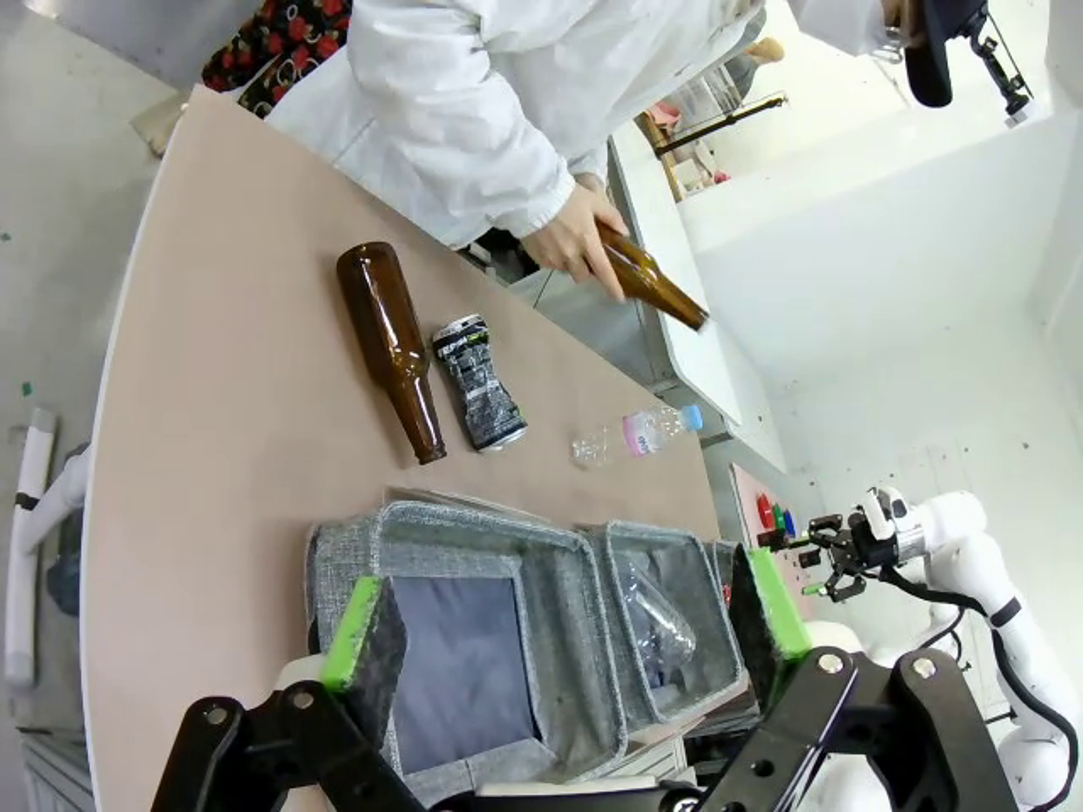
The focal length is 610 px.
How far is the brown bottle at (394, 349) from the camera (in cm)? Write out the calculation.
Real size ≈ 19.2 cm
Edge pixels: (359, 245), (431, 460)
Size in pixels = sqrt((431 - 359)^2 + (460 - 245)^2) = 227 px
Depth = focal length * real size / size in pixels = 610 * 19.2 / 227 = 51.6 cm
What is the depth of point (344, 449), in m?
0.464
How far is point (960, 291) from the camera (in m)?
2.580
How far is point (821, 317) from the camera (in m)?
2.819
